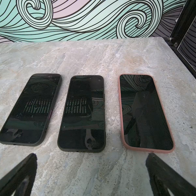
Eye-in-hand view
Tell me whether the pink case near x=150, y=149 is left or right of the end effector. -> Right
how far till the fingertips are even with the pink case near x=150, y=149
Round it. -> 2 inches
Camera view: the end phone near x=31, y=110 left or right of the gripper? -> Left
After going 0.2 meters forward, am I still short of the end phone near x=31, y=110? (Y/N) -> N
